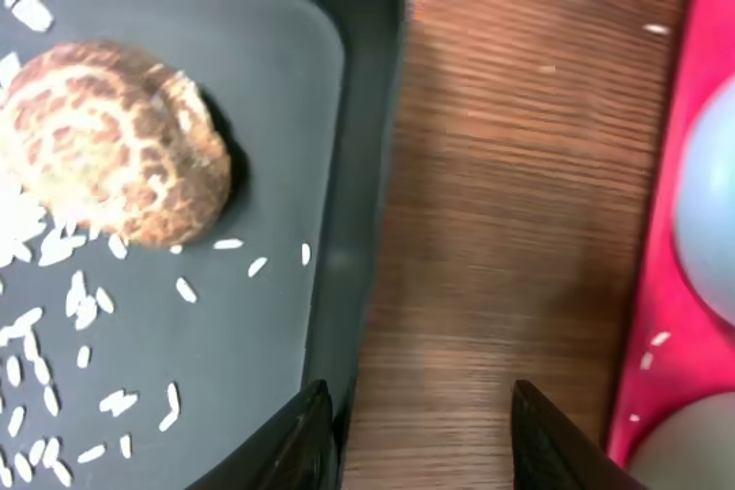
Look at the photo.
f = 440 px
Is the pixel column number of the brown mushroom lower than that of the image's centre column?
Yes.
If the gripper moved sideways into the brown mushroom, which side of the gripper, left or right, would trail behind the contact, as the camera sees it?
Right.
